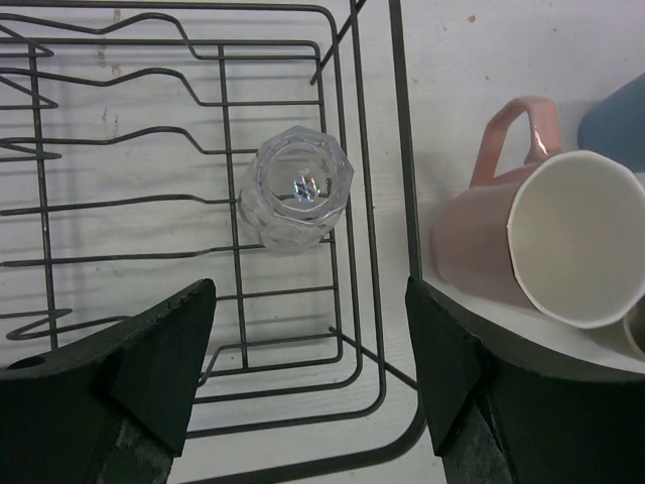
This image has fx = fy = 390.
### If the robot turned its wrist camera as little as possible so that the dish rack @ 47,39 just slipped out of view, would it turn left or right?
right

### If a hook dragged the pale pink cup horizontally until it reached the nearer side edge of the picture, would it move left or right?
right

